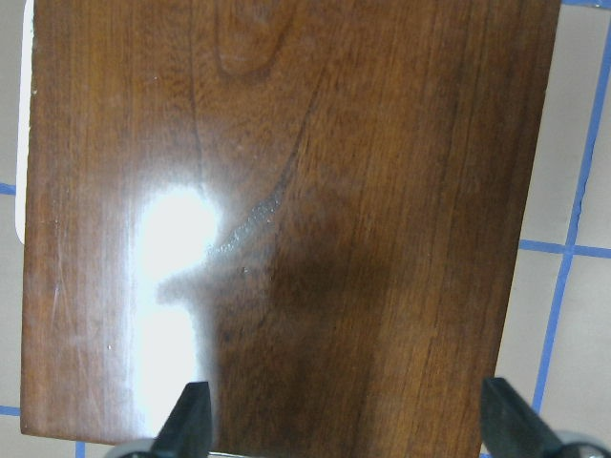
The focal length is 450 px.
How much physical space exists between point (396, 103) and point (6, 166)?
0.406m

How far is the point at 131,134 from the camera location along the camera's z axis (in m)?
0.225

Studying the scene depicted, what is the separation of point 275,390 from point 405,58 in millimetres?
187

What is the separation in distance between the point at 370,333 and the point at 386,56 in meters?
0.143

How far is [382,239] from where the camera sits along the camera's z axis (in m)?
0.233

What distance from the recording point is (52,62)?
21.9cm

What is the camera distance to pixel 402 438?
249mm

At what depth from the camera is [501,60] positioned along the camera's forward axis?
0.729 ft

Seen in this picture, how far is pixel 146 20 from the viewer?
0.714 feet

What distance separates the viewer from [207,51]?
220 millimetres

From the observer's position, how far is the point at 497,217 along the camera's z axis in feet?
0.762

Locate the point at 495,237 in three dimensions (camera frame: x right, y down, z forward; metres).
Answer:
(0.095, 0.005, 0.234)

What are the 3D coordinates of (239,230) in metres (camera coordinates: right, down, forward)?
(-0.039, 0.001, 0.232)

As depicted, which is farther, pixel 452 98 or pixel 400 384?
pixel 400 384

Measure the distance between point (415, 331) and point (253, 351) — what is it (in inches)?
3.47

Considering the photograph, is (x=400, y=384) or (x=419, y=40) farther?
(x=400, y=384)

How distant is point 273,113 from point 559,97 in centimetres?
33.9

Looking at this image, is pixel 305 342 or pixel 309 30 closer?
pixel 309 30

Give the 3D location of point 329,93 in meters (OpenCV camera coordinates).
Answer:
(0.008, -0.067, 0.224)

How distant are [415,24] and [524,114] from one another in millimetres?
71

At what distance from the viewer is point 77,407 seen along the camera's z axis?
245 mm
